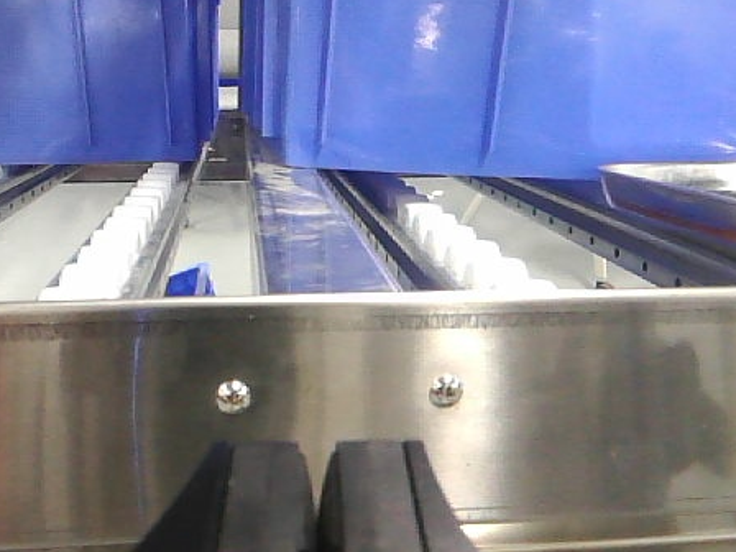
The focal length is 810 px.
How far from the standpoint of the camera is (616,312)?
0.729ft

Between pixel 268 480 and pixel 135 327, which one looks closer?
pixel 268 480

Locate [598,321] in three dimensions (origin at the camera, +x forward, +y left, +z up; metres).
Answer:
(0.223, -0.061, -0.012)

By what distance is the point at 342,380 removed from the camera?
0.217 m

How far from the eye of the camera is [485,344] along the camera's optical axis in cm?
21.9

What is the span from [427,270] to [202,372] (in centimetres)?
26.9

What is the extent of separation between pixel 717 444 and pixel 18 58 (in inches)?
23.07

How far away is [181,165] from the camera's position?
75.9 cm

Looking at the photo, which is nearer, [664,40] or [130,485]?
[130,485]

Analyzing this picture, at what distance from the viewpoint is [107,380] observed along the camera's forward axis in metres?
0.202

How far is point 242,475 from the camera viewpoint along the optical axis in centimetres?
9.6

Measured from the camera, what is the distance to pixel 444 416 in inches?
8.71

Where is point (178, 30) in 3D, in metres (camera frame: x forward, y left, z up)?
(0.590, 0.141, 0.183)

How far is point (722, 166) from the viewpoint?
492 millimetres

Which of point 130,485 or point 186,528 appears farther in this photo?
point 130,485

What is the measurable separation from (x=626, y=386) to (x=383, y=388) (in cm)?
6.9

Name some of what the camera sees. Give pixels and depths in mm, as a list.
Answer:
- rail [45, 396]: 201 mm

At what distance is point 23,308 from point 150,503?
0.208ft
